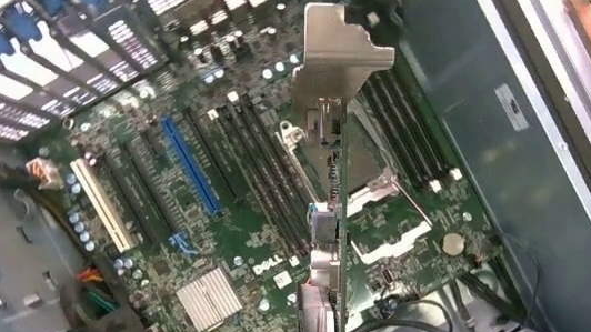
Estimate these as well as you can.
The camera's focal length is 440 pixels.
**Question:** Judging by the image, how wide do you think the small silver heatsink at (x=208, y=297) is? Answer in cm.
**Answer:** 4.5 centimeters

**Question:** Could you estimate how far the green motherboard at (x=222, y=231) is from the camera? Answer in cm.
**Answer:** 38.0 centimeters

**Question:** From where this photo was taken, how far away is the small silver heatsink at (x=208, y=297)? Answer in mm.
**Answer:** 375 millimeters

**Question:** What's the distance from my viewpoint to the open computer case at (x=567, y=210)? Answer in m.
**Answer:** 0.258 meters

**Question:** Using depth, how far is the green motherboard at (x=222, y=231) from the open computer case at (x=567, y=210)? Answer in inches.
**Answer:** 10.1 inches

